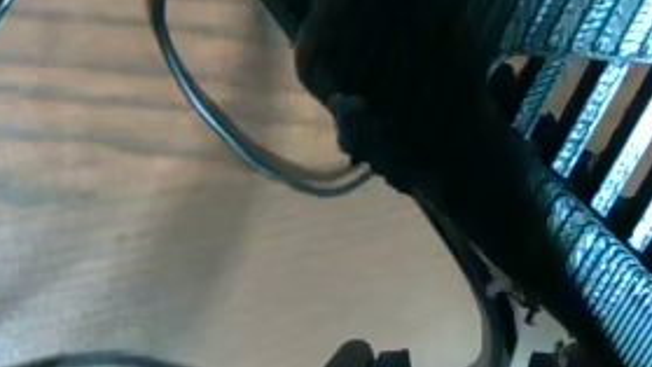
What is the distance between the camera and the surface at column 470, row 92?
(1) 0.059 m
(2) 0.101 m
(1) 0.059 m
distance the surface at column 246, row 349 and the surface at column 424, row 181
(1) 0.290 m
(2) 0.154 m
(3) 0.081 m
(1) 0.290 m
How much distance separates the camera from the surface at column 26, row 82?
(1) 0.425 m
(2) 0.168 m
(3) 0.267 m
(4) 0.105 m
(3) 0.267 m
What margin of depth does the surface at column 202, row 153 have over the surface at column 424, row 181?
(1) 0.246 m
(2) 0.496 m
(3) 0.122 m
(4) 0.061 m
(1) 0.246 m
whether the surface at column 246, row 349 is farther from the viewer than the surface at column 5, row 323
(1) Yes
(2) No
(1) Yes
Estimate the camera's range to the surface at column 265, row 321.
(1) 0.345 m
(2) 0.187 m
(1) 0.345 m
Next, the distance between the surface at column 265, row 321 and the surface at column 26, row 82.
(1) 0.140 m
(2) 0.256 m
(3) 0.077 m
(4) 0.467 m
(1) 0.140 m
